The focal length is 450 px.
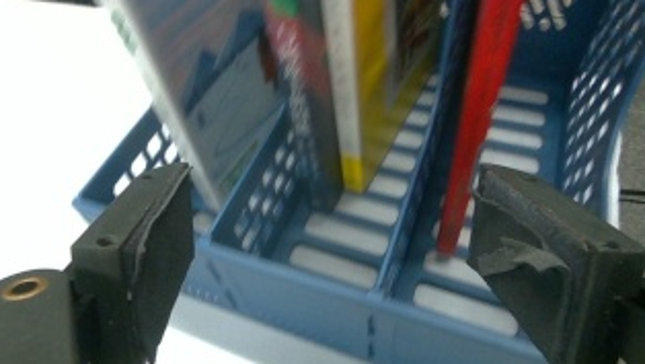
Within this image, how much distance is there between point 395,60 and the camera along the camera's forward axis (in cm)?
28.7

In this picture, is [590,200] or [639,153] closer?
[590,200]

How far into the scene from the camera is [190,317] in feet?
0.921

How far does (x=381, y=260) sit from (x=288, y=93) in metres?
0.127

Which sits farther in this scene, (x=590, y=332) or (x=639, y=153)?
(x=639, y=153)

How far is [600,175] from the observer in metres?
0.225

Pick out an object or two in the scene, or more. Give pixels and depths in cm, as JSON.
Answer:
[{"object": "rack", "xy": [350, 323], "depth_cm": 21.5}, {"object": "red book", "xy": [498, 68], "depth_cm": 17.9}]

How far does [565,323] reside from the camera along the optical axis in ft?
0.248

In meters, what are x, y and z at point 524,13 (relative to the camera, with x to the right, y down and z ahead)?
(0.147, -0.123, 0.330)

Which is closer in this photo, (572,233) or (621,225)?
(572,233)

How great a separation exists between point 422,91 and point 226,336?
0.241m

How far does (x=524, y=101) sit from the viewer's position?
360 millimetres

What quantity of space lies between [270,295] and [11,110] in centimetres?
36.3

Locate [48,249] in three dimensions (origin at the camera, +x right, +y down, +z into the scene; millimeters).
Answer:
(-203, 50, 319)

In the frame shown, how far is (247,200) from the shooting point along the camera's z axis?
24.2 centimetres

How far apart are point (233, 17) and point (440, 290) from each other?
0.676 ft

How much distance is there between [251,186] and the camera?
0.789 feet

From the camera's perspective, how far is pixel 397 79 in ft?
1.000
